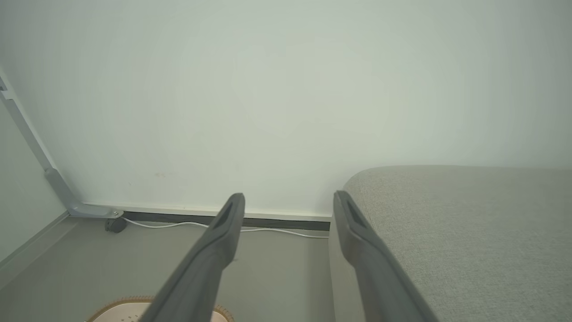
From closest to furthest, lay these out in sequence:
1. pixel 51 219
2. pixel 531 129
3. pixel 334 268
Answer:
1. pixel 334 268
2. pixel 531 129
3. pixel 51 219

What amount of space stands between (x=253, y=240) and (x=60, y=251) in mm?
670

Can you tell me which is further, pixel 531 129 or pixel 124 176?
pixel 124 176

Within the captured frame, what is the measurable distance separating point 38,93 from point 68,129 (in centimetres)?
12.3

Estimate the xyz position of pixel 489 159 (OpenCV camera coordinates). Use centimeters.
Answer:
(58.8, -5.1, 61.4)

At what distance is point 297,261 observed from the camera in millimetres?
698

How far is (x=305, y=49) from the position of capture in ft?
1.685

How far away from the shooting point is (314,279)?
0.643m

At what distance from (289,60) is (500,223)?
508 mm

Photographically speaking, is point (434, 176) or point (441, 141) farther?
point (441, 141)

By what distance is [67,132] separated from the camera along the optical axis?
68.5 cm

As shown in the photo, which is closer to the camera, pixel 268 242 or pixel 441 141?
pixel 441 141

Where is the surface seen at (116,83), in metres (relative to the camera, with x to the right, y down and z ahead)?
(-0.461, -0.255, 0.593)

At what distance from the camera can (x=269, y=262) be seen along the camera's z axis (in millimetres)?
696

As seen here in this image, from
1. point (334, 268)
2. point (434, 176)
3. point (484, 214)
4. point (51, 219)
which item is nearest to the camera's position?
point (484, 214)

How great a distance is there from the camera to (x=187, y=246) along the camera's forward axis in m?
0.757

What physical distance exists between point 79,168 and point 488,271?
109.9 cm

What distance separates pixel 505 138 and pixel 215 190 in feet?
2.894

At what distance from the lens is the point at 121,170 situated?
0.753 meters

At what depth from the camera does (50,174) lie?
72.7 centimetres

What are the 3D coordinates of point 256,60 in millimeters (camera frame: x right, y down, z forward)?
(-68, -283, 535)

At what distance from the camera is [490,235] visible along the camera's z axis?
27.8 centimetres

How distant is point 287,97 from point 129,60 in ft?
1.365
